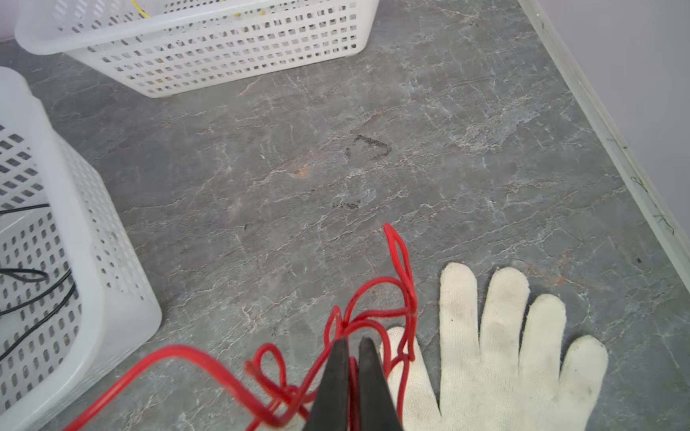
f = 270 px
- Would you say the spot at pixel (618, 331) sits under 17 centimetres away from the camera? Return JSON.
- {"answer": false}
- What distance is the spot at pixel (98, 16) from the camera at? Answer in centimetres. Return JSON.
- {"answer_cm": 29.2}
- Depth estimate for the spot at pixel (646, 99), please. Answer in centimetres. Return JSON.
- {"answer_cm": 27.0}
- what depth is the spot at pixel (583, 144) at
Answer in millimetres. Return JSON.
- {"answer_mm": 262}
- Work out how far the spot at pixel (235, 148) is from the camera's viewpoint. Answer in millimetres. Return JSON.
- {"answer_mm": 298}
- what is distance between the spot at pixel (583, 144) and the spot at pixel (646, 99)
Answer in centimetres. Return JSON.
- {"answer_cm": 9.3}
